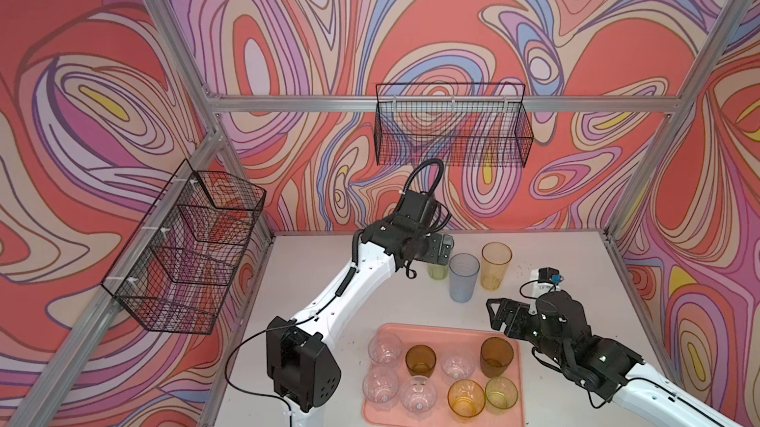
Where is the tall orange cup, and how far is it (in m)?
(496, 256), 0.989 m
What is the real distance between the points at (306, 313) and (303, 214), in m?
0.784
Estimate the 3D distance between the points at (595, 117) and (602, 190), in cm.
26.5
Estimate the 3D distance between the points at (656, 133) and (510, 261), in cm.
53.7
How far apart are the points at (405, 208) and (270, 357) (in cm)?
33.0
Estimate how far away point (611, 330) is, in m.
1.001
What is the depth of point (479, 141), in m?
1.029
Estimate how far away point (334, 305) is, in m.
0.518
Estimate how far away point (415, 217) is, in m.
0.643
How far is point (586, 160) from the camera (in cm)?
106.2
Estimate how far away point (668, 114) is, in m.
0.934
